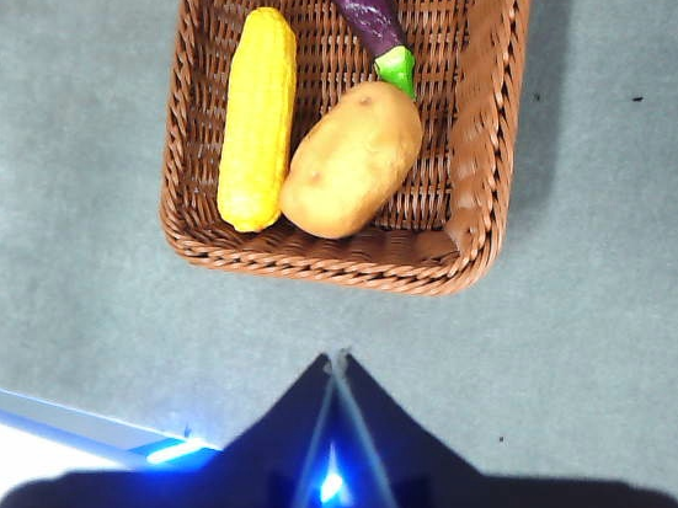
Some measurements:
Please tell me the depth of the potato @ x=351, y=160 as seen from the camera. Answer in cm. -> 28.5 centimetres.
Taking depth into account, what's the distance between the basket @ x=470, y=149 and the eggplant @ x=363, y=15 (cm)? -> 9.7 centimetres.
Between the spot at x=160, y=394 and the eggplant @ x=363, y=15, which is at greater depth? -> The spot at x=160, y=394.
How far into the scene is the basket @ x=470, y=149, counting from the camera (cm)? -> 29.6 centimetres.
